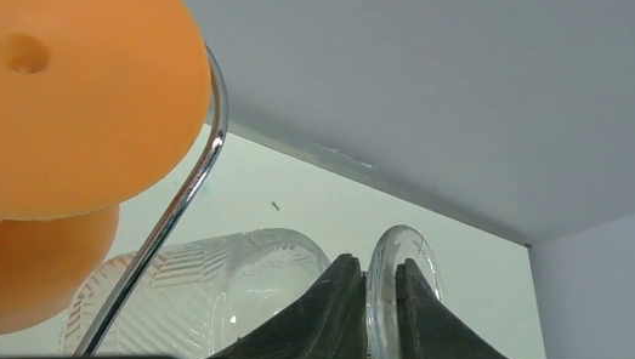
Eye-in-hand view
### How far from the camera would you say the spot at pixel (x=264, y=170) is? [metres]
0.615 m.

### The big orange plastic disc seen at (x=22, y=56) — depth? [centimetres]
12.2 cm.

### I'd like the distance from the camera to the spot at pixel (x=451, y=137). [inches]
25.8 in.

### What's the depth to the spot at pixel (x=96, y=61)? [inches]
5.0 in.

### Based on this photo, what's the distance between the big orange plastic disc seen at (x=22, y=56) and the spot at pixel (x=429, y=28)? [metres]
0.418 m.

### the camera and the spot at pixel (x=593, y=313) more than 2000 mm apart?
No.

